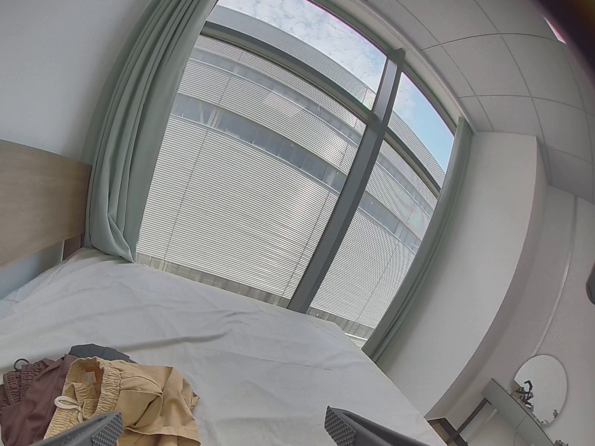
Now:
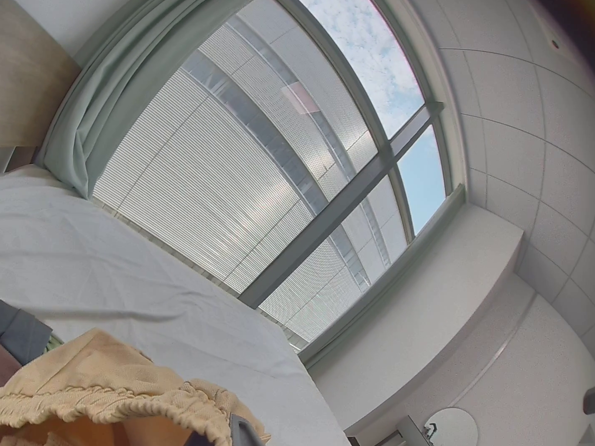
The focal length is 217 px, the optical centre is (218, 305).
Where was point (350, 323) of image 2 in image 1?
[407, 299]
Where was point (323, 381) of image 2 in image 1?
[398, 364]
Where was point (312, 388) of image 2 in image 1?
[376, 373]
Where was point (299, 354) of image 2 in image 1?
[364, 343]
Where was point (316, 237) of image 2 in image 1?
[341, 223]
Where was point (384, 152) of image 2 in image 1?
[371, 121]
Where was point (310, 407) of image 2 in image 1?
[372, 391]
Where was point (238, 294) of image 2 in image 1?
[289, 301]
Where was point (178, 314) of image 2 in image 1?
[225, 332]
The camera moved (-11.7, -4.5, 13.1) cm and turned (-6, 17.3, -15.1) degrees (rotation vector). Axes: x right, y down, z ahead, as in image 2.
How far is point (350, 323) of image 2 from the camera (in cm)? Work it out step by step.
Same point in image 1: (407, 299)
Lens distortion: too large to triangulate
Depth by eye ≈ 194.0 cm
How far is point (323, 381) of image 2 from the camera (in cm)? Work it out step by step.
Same point in image 1: (398, 364)
Lens distortion: too large to triangulate
Depth by eye ≈ 200.7 cm
